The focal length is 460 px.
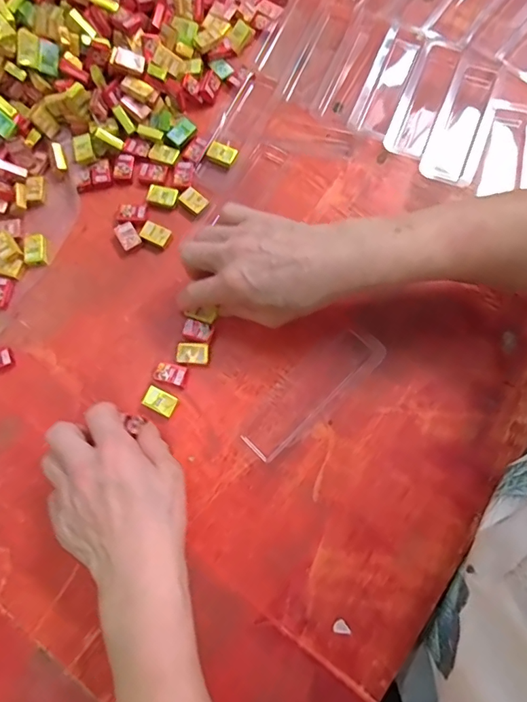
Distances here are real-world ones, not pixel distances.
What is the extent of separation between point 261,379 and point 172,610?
17.5 centimetres

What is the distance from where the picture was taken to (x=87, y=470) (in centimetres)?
29.5

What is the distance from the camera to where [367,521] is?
13.51 inches

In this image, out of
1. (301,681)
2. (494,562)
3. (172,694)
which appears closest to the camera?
(172,694)

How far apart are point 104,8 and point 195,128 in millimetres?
136

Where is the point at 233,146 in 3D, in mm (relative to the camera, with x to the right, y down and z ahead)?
(-27, -190, 427)

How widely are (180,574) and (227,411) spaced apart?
0.129 m

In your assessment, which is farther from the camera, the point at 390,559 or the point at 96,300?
the point at 96,300

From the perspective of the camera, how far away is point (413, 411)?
36.4cm

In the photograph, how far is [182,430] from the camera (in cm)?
36.5

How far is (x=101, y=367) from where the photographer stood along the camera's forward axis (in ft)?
1.249

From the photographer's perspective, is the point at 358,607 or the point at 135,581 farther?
the point at 358,607

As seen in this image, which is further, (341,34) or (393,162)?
(341,34)

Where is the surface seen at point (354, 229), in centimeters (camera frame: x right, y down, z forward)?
(6.4, -8.6, 32.2)

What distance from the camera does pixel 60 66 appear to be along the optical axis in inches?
16.25

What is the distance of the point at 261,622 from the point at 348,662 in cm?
6.6

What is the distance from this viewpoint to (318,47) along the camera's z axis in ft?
1.518

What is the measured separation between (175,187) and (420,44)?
0.929 feet

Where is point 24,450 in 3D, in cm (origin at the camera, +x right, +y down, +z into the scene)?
(-19.0, 7.9, 36.5)

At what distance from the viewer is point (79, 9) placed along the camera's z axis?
42.0 cm

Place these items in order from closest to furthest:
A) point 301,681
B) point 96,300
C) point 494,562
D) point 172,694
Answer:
point 172,694
point 494,562
point 301,681
point 96,300

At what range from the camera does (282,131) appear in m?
0.434

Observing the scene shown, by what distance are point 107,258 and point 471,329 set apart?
318mm
